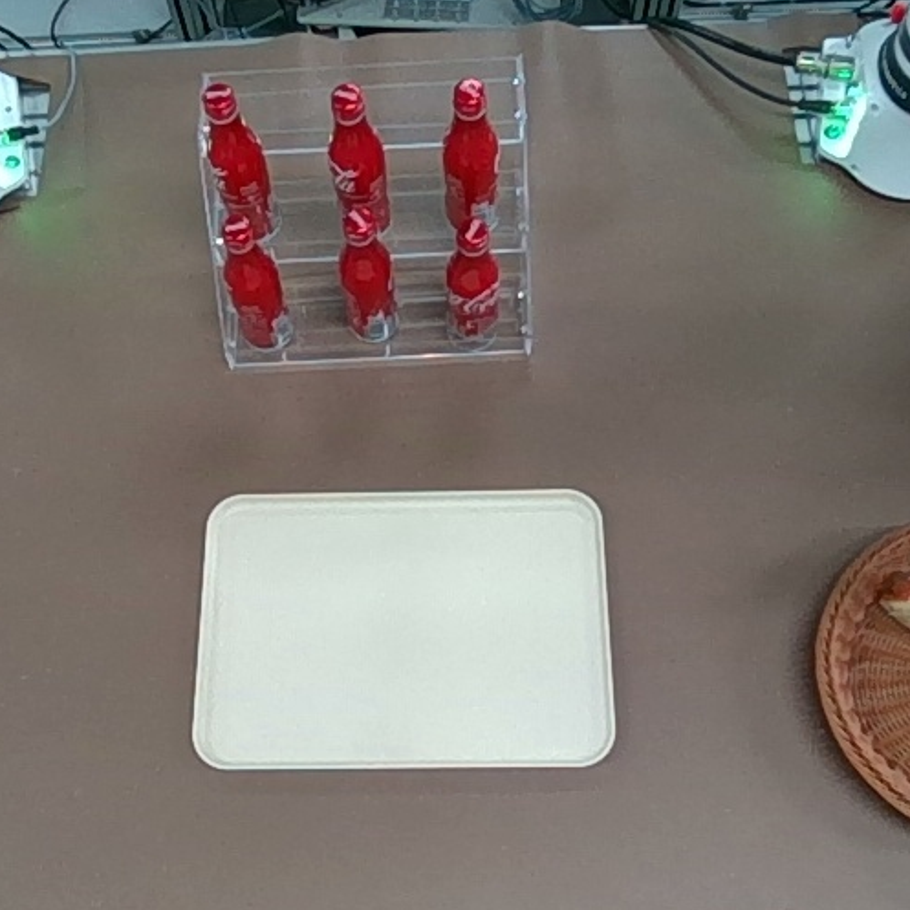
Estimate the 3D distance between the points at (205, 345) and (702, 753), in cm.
63.4
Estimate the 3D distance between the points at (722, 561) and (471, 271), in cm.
35.5
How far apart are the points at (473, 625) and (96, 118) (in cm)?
73.5
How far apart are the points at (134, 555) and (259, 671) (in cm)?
17.3
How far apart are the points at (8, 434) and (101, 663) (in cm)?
26.6
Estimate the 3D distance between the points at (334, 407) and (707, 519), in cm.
38.1
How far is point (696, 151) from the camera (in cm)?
130.8
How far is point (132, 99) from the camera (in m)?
1.369
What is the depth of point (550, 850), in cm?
103.3
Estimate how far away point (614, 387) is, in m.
1.197
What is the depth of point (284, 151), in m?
1.314
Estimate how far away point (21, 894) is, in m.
1.037
